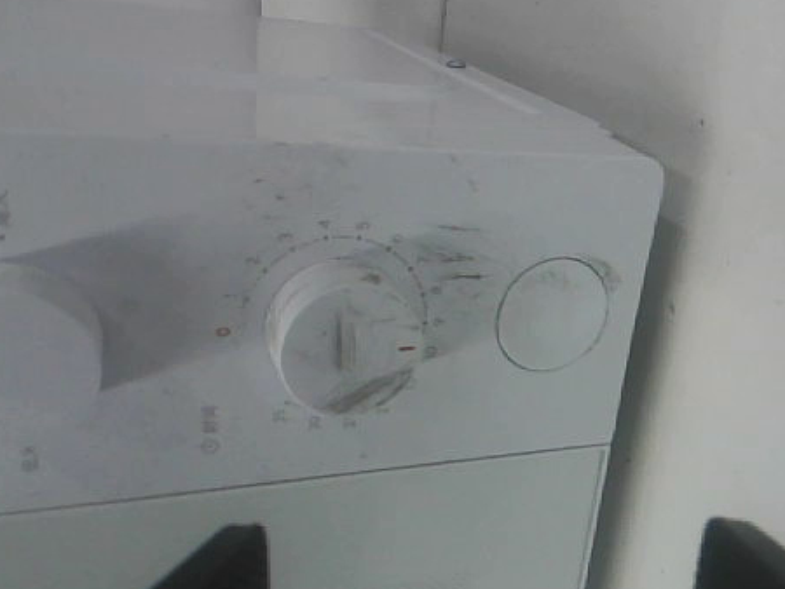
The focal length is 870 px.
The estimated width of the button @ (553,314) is 3.5 centimetres.
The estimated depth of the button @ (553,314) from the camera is 24.8 centimetres.
